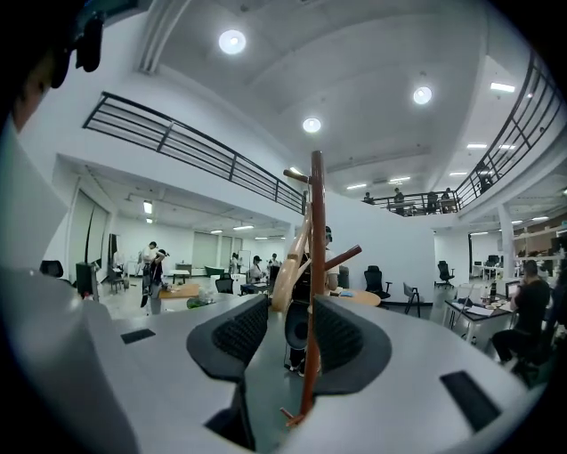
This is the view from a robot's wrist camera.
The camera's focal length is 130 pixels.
| depth of point [350, 146] | 5.21 meters |
| point [295, 141] to point [279, 322] dist | 6.70 meters |
| farther from viewpoint point [269, 352] vs point [279, 322] | point [279, 322] |
| point [352, 293] camera distance | 2.26 meters |
| nearer to lens (point [295, 141] / point [187, 153]) | point [187, 153] |
| point [384, 242] camera depth | 3.55 meters |
| direct distance point [350, 146]–point [187, 153] | 6.20 meters |
